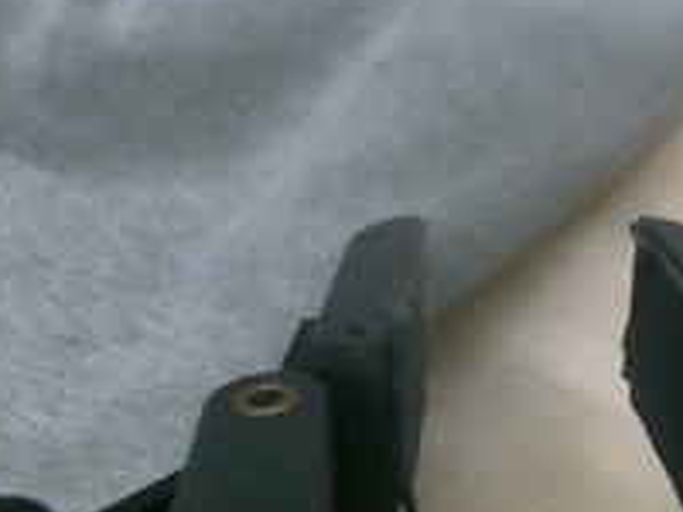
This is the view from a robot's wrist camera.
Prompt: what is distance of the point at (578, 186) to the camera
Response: The distance from the camera to the point at (578, 186) is 0.150 metres.

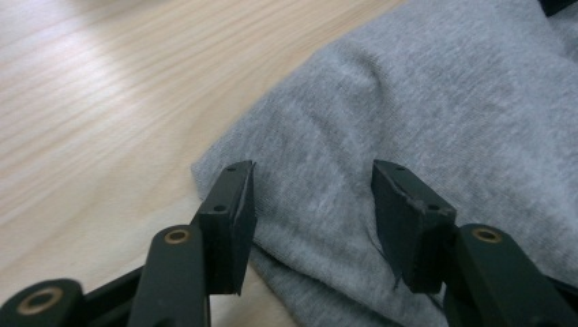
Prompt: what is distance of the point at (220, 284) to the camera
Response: The distance from the camera to the point at (220, 284) is 0.071 metres.

